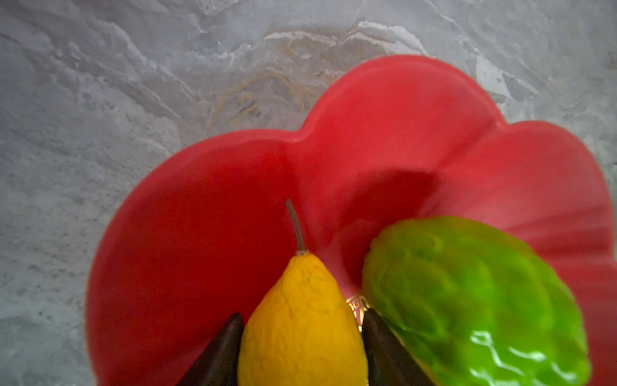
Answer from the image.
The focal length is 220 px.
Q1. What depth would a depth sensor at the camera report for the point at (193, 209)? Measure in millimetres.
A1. 69

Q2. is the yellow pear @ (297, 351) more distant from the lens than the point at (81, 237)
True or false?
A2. false

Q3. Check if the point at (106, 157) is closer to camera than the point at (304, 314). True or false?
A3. false

